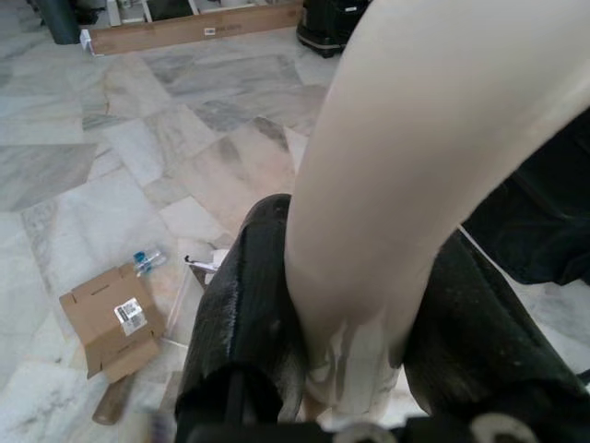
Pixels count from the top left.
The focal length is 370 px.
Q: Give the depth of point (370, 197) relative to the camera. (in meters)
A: 0.075 m or so.
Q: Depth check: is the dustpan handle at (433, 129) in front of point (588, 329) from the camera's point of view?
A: yes
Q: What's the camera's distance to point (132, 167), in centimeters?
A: It's roughly 116.4 cm from the lens.
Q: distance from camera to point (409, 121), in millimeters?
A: Estimated at 66 mm.
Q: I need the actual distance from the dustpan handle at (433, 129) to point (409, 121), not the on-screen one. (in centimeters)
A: About 0.5 cm, straight-line.
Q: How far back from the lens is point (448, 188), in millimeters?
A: It's roughly 69 mm from the lens.
